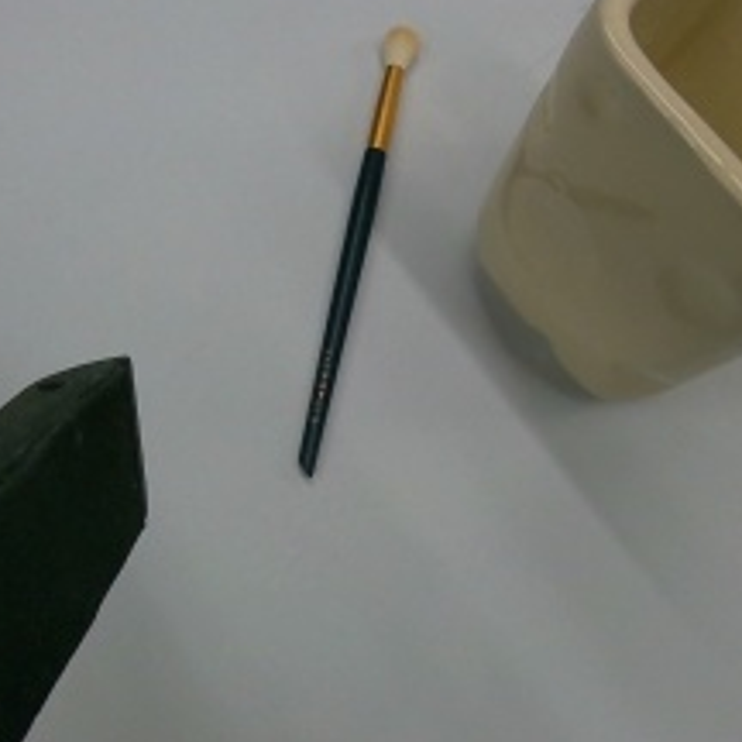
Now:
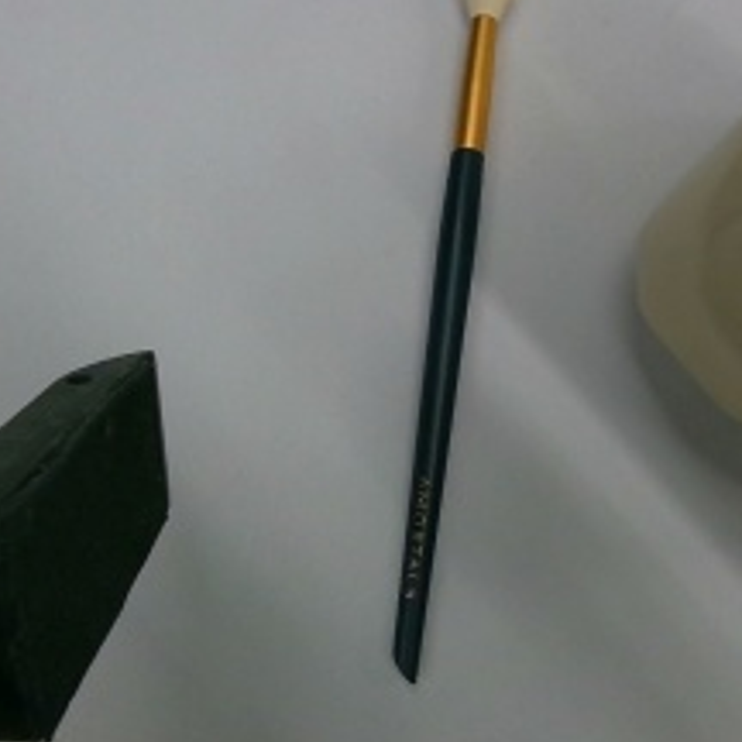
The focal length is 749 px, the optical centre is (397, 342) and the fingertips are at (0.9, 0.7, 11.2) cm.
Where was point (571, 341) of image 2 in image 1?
[436, 275]
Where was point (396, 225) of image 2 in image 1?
[324, 194]
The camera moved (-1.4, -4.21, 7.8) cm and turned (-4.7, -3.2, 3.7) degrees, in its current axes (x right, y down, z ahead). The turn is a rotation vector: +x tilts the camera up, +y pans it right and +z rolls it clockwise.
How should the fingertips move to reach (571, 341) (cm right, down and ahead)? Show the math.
In image 1: (436, 275)
Lens distortion: small
With the camera's turn undone = (436, 275) rotated by (4.7, 3.2, -3.7) degrees = (472, 208)
Disparity in y = 208 - 341 = -133 px
Pixels from centre = 208 - 342 = -134 px
Depth = (focal length * move down - pixels from centre * move ahead) / disparity = (749 * (-4.21) - (-134) * 7.8) / (-133) = (-3153.29 - (-1045.2)) / (-133) = -2108.09 / (-133) = 15.9 cm
Right of the camera = (x - centre x) * depth / focal length = (571 - 397) * 15.9 / 749 = 3.7 cm
Down from the camera = (y - centre y) * depth / focal length = (341 - 342) * 15.9 / 749 = 0.0 cm
From the fingertips = (right, down, depth) - fingertips = (3.7, 0.0, 15.9) - (0.9, 0.7, 11.2) = (2.8, -0.7, 4.7) cm
Between the fingers? no
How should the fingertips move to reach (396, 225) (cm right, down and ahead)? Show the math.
In image 1: (324, 194)
Lens distortion: small
With the camera's turn undone = (324, 194) rotated by (4.7, 3.2, -3.7) degrees = (353, 134)
Disparity in y = 134 - 225 = -91 px
Pixels from centre = 134 - 342 = -208 px
Depth = (focal length * move down - pixels from centre * move ahead) / disparity = (749 * (-4.21) - (-208) * 7.8) / (-91) = (-3153.29 - (-1622.4)) / (-91) = -1530.89 / (-91) = 16.8 cm
Right of the camera = (x - centre x) * depth / focal length = (396 - 397) * 16.8 / 749 = 0.0 cm
Down from the camera = (y - centre y) * depth / focal length = (225 - 342) * 16.8 / 749 = -2.6 cm
From the fingertips = (right, down, depth) - fingertips = (0.0, -2.6, 16.8) - (0.9, 0.7, 11.2) = (-0.9, -3.3, 5.6) cm
Between the fingers? no
